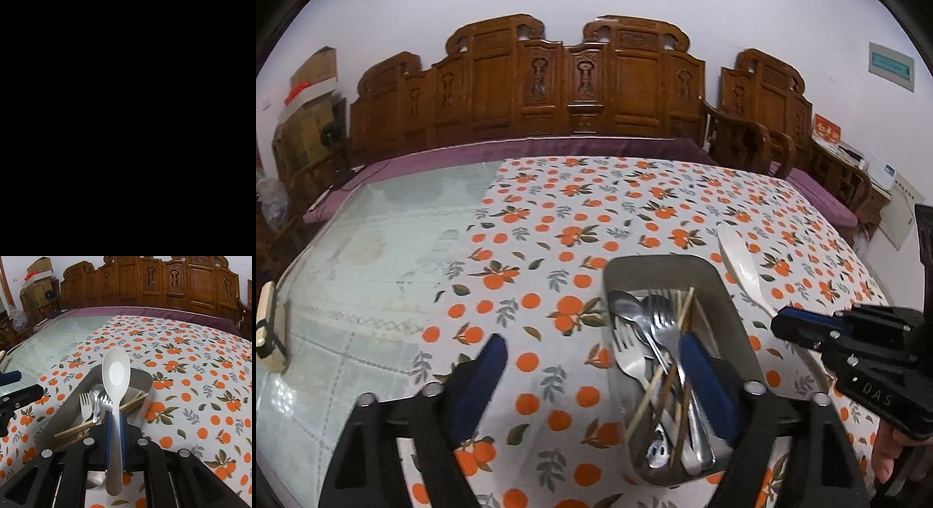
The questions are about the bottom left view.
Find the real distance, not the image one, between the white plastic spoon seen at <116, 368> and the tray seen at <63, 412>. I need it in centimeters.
12.9 centimeters
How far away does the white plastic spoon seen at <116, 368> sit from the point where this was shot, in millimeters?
149 millimeters
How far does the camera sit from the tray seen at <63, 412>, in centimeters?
20.7 centimeters
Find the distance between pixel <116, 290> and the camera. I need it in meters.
1.150 meters
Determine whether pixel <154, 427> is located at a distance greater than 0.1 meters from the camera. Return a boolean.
true
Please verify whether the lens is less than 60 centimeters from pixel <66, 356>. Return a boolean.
true
